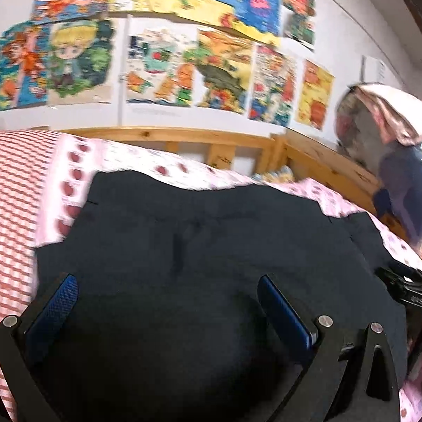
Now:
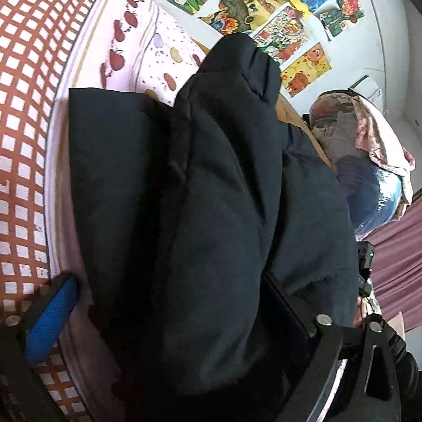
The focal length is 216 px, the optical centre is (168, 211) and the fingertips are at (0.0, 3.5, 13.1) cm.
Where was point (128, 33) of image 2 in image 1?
[76, 186]
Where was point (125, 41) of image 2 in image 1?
[76, 193]
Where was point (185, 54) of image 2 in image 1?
[146, 170]
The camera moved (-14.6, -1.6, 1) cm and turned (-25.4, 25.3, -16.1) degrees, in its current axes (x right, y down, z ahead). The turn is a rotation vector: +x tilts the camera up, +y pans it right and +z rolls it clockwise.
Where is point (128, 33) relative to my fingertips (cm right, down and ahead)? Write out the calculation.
In image 1: (76, 186)
Lens distortion: significant, but it mostly cancels in the depth
With the camera's turn undone = (76, 186) rotated by (25.4, -25.3, 16.1) degrees = (-88, -31)
Disparity in x = -88 - 128 = -216 px
Pixels from centre = -88 - 168 = -256 px
Depth = (focal length · move right - pixels from centre · move ahead) / disparity = (216 · (-14.6) - (-256) · 1) / (-216) = (-3153.6 - (-256)) / (-216) = -2897.6 / (-216) = 13.4 cm
Right of the camera ≈ -3.4 cm
Down from the camera ≈ -15.2 cm
Offset = (right, down, depth) - fingertips = (-3.4, -15.2, 13.4) - (0.0, 3.5, 13.1) = (-3.4, -18.7, 0.3) cm
Between the fingers? no
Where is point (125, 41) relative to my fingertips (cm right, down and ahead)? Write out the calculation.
In image 1: (76, 193)
Lens distortion: significant, but it mostly cancels in the depth
With the camera's turn undone = (76, 193) rotated by (25.4, -25.3, 16.1) degrees = (-87, -15)
Disparity in x = -87 - 125 = -212 px
Pixels from centre = -87 - 168 = -255 px
Depth = (focal length · move right - pixels from centre · move ahead) / disparity = (216 · (-14.6) - (-255) · 1) / (-212) = (-3153.6 - (-255)) / (-212) = -2898.6 / (-212) = 13.7 cm
Right of the camera ≈ -3.6 cm
Down from the camera ≈ -14.3 cm
Offset = (right, down, depth) - fingertips = (-3.6, -14.3, 13.7) - (0.0, 3.5, 13.1) = (-3.6, -17.8, 0.6) cm
Between the fingers? no
